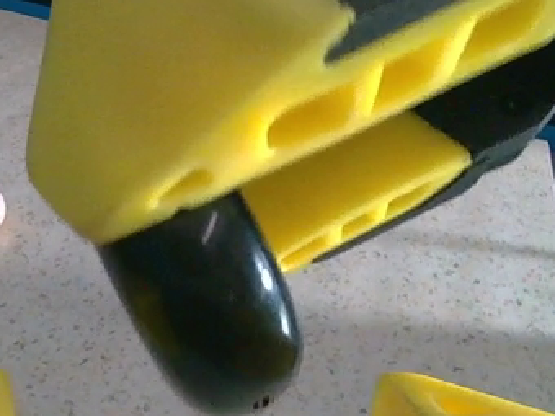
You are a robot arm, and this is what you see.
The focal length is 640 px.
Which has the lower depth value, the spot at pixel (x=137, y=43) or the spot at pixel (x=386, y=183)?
The spot at pixel (x=137, y=43).
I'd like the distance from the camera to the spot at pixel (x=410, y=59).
7.2 cm.
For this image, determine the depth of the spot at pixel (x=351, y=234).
12.9 cm.
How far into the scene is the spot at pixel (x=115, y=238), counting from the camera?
7.2 cm.
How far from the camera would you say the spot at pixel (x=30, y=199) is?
38.2 cm.
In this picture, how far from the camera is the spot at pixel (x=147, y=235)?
7.1 cm.
